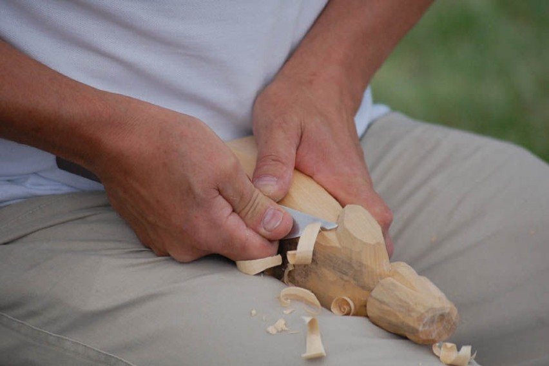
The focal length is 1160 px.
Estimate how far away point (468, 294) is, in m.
1.03
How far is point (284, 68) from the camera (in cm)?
105.7
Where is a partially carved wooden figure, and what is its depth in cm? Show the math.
Pixel: (359, 265)
Endpoints: (227, 143), (444, 339)
Span in the image = √((444 − 227)² + (339 − 143)²) = 292 px
True span ≈ 22.5 cm
Depth = focal length × true span / span in the image = 1160 × 22.5 / 292 = 89.4 cm
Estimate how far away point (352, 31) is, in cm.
109.4
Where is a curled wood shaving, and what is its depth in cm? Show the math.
Pixel: (258, 264)
Endpoints: (237, 268), (281, 259)
Span in the image = √((281 − 237)² + (268 − 259)²) = 45 px
True span ≈ 3.6 cm
Depth = focal length × true span / span in the image = 1160 × 3.6 / 45 = 92.8 cm
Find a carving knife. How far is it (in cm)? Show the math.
Pixel: (305, 222)
Endpoints: (294, 222), (337, 224)
Span in the image = √((337 − 294)² + (224 − 222)²) = 43 px
True span ≈ 3.4 cm
Depth = focal length × true span / span in the image = 1160 × 3.4 / 43 = 91.7 cm
